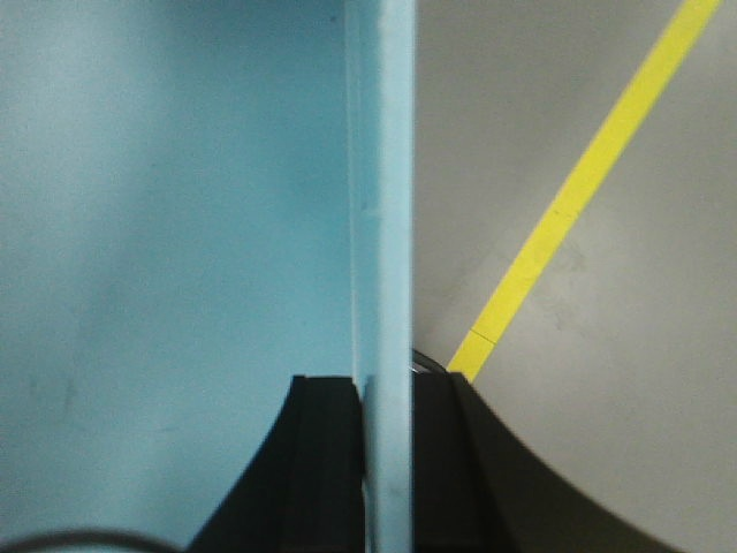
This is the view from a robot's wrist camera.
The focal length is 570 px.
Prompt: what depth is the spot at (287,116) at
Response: 19.8cm

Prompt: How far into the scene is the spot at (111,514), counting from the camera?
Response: 21.0cm

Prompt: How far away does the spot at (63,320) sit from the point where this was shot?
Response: 19.9cm

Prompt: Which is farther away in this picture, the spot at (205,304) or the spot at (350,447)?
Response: The spot at (205,304)

